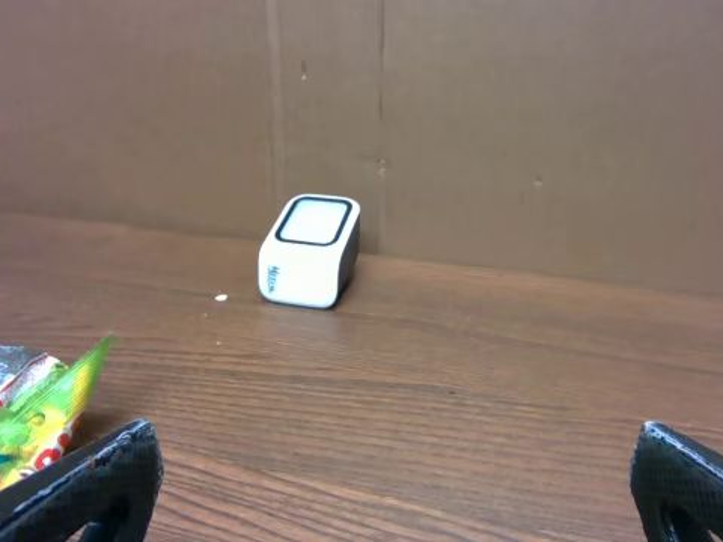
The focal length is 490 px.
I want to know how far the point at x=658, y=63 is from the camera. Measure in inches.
~19.0 in.
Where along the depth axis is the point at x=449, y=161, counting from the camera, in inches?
~23.1 in.
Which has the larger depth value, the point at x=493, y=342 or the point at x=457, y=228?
The point at x=457, y=228.
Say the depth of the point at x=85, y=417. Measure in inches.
~14.8 in.
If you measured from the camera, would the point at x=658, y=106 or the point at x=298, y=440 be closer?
The point at x=298, y=440.
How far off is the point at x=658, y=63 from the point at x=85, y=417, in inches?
~24.3 in.
